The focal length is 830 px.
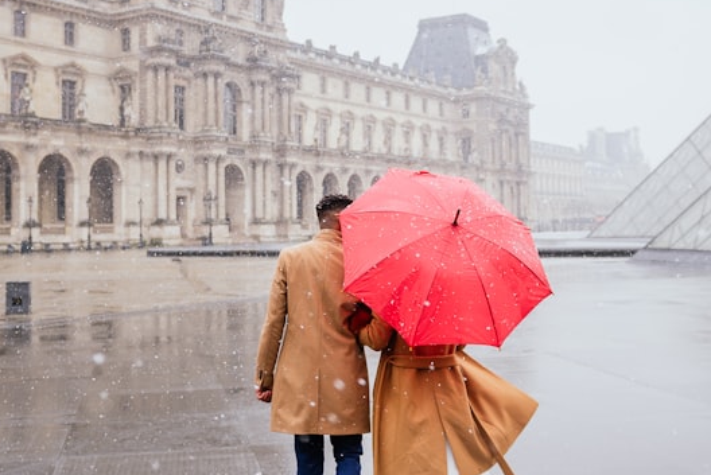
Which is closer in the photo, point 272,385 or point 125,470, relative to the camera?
point 272,385

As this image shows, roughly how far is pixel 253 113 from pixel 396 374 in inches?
1951

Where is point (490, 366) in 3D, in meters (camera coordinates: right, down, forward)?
(1.27, 1.20, 7.87)

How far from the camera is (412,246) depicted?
2.89 m

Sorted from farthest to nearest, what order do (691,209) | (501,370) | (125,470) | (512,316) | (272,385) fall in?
(691,209) → (501,370) → (125,470) → (272,385) → (512,316)

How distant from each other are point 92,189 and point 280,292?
147 feet

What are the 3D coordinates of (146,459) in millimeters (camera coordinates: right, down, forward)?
(-1219, 1288, 5045)

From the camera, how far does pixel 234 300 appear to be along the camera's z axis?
47.0 ft

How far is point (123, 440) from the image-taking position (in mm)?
5467

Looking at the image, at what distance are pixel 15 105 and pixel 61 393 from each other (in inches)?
1541

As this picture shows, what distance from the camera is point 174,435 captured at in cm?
557

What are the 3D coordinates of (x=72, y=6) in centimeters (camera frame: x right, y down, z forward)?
(-1514, -1241, 4432)

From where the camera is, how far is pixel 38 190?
42.8 meters

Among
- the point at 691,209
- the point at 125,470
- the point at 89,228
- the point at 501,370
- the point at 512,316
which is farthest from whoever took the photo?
the point at 89,228

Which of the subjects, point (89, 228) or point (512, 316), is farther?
point (89, 228)

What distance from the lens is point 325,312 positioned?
130 inches

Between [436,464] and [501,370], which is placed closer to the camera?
[436,464]

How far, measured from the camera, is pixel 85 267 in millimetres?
26378

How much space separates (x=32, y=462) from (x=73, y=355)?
387 centimetres

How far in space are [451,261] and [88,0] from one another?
155ft

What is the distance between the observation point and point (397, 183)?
3.22 metres

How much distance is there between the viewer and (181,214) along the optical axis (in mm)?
47196

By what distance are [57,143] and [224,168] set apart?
11.6 metres
